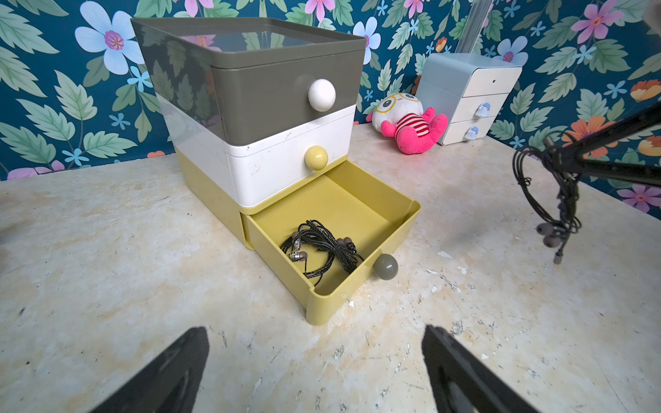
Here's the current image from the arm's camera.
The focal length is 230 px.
Getting the TCP in line with the white knob at column 322, row 91 takes 0 cm right and 8 cm up.
To land the fingertips on the yellow knob at column 315, row 155, translate the gripper 1 cm left, 1 cm up and 21 cm forward.
